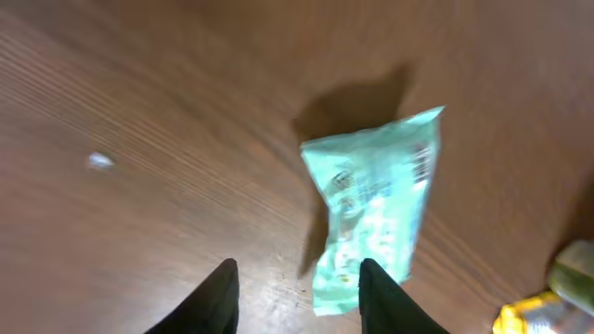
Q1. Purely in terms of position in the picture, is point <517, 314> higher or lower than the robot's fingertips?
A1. lower

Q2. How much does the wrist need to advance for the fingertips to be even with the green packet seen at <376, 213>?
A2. 0.068 m

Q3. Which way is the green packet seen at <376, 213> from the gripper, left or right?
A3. right

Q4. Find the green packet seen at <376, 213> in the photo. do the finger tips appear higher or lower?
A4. lower

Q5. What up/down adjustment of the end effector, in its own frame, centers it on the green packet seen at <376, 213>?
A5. down 0.022 m

